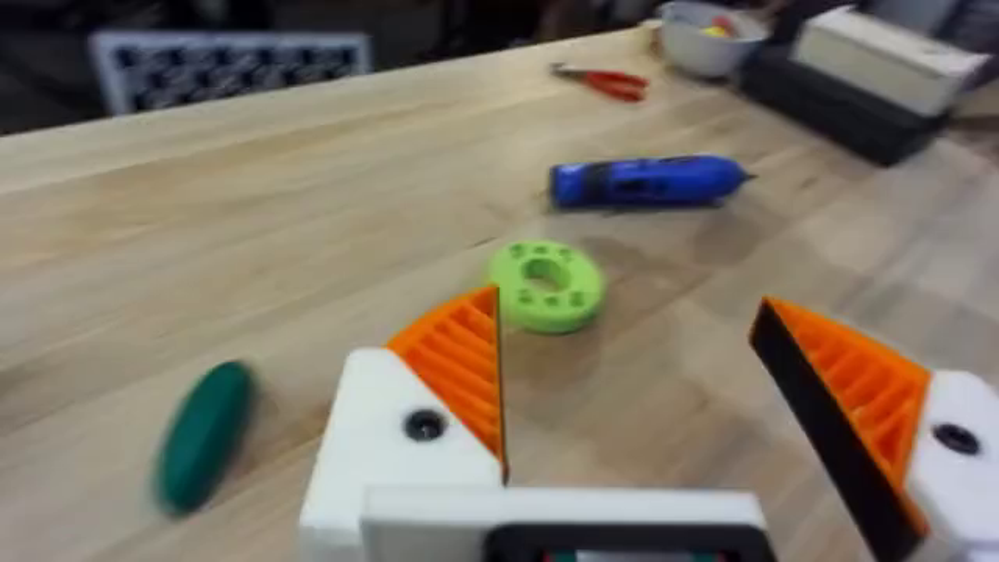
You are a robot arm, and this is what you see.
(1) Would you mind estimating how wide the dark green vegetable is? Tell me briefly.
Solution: Around 36mm, I'd say.
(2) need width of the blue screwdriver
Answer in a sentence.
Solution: I'd say 48mm.
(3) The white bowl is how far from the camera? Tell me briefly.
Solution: 765mm or so.
